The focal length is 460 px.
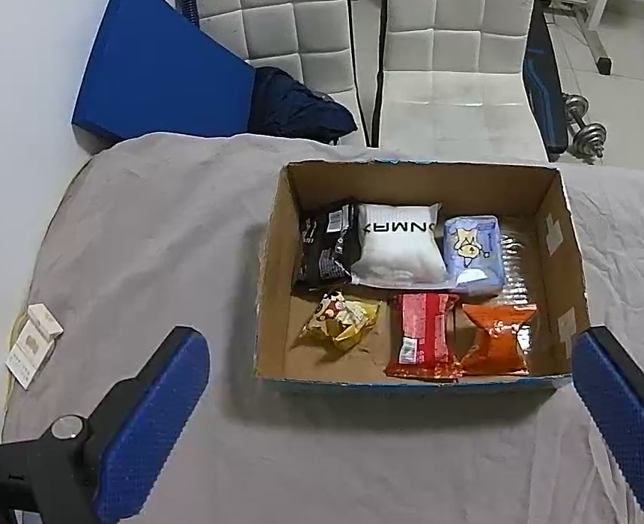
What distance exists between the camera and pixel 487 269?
53.8cm

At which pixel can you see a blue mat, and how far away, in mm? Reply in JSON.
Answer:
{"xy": [145, 62], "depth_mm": 747}

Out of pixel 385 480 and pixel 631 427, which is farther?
pixel 385 480

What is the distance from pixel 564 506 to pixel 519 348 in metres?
0.207

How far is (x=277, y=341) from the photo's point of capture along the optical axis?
0.522m

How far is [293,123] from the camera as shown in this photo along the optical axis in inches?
41.08

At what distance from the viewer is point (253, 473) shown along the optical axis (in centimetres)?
49.1

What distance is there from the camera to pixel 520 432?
0.477 meters

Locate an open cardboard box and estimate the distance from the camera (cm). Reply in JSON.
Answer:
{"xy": [564, 258], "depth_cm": 48.8}

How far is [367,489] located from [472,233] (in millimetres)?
336

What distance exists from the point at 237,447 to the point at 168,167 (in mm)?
413

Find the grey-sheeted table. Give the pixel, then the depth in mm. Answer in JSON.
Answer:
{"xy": [385, 512], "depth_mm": 457}

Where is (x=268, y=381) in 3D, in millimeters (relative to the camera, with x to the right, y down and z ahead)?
(-55, 119, 447)

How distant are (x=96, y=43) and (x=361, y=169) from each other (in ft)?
1.754

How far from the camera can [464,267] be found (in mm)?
545

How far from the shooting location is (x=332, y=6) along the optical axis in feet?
3.169

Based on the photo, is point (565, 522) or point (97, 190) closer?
point (565, 522)

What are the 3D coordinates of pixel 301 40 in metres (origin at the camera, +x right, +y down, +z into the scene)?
(-0.063, -0.540, 1.044)

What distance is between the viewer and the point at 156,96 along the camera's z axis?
2.574 feet

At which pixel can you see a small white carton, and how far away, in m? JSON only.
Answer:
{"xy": [34, 341], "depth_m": 0.549}

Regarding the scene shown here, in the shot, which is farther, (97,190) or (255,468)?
(97,190)
